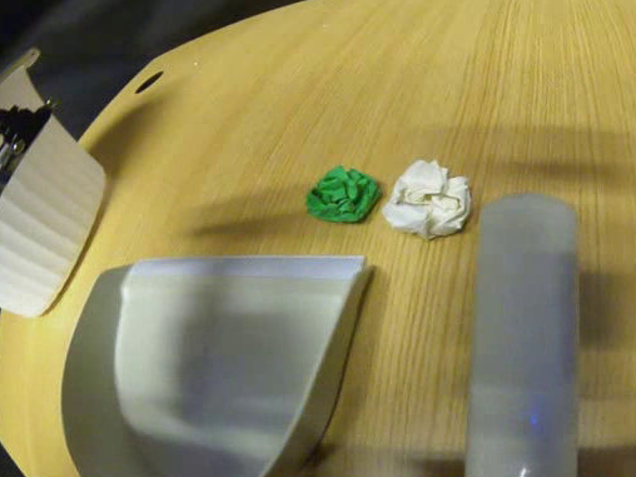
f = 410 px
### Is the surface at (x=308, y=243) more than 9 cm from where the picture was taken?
yes

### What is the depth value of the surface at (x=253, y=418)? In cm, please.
The camera depth at the surface at (x=253, y=418) is 18.3 cm.

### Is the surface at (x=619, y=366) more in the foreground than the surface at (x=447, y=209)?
yes

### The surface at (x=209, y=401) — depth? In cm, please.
The distance from the camera to the surface at (x=209, y=401) is 20.1 cm.

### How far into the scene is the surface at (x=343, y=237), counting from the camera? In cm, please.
The surface at (x=343, y=237) appears at a camera distance of 20.4 cm.

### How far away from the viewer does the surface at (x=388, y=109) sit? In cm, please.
Along the camera's viewing axis, the surface at (x=388, y=109) is 23.9 cm out.

